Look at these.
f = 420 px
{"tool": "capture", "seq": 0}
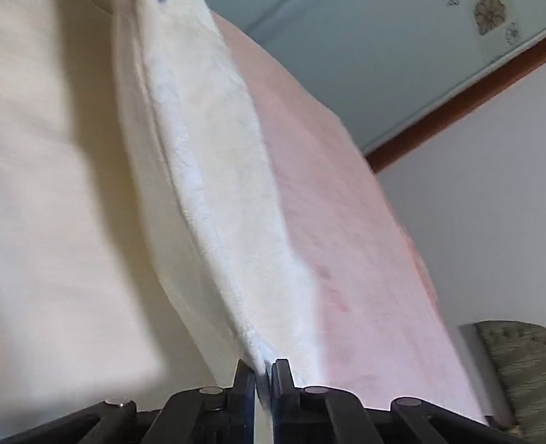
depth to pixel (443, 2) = 1.01 metres
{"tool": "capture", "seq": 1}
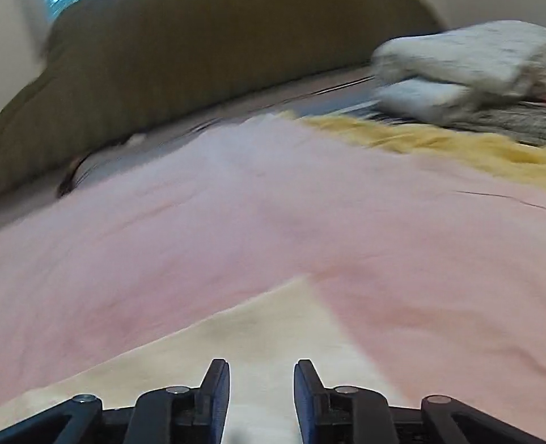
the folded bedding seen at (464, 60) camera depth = 0.63 metres
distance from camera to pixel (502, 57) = 0.61 metres
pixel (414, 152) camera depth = 0.47 metres
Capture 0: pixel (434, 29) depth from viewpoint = 1.10 metres
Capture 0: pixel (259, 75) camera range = 0.54 metres
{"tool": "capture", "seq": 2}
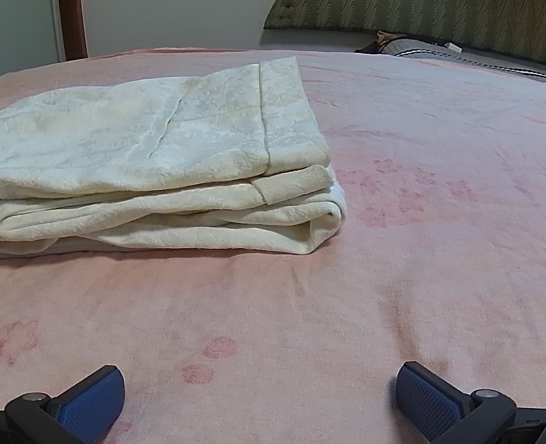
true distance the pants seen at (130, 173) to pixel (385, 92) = 0.34 metres
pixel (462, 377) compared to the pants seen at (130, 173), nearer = pixel (462, 377)
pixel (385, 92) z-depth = 0.45 metres
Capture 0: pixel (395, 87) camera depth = 1.29 metres
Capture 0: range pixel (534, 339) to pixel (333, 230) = 1.03 metres
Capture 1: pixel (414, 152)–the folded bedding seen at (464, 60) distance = 0.30 metres
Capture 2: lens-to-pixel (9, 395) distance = 0.13 metres
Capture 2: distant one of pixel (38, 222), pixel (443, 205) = pixel (443, 205)
